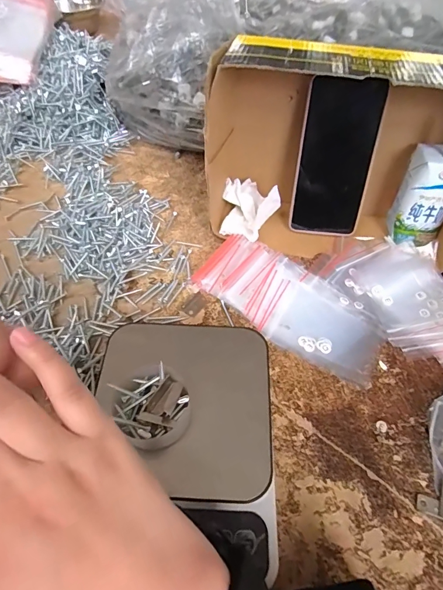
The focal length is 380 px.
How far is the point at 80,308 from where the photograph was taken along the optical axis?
1.269 feet

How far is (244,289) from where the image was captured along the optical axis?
383mm

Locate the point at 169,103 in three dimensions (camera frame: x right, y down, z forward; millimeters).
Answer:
(-61, -227, 445)

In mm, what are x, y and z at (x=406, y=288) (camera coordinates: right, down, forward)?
(197, -7, 402)

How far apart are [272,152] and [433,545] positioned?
1.342ft

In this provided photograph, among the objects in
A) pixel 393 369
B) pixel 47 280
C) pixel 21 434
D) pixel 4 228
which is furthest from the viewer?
pixel 4 228

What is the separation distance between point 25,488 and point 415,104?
44.6cm

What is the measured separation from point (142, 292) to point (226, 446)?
18.3 cm

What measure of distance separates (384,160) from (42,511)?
0.446 meters

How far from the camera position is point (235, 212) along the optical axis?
0.460 m

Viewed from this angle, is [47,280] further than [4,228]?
No

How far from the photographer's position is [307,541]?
27.3cm

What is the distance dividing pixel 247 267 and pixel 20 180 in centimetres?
34.0

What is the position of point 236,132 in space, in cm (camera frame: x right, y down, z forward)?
(1.7, -18.6, 43.1)

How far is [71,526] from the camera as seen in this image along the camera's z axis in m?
0.147

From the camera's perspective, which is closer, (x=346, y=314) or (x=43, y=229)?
(x=346, y=314)

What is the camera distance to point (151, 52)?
424 millimetres

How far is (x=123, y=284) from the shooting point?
401mm

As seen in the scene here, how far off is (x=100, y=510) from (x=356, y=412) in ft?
0.802

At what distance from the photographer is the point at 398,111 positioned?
38.4cm

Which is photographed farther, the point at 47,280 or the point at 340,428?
the point at 47,280

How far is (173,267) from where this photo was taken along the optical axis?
16.63 inches

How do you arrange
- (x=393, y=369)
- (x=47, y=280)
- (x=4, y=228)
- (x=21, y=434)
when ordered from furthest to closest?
(x=4, y=228), (x=47, y=280), (x=393, y=369), (x=21, y=434)
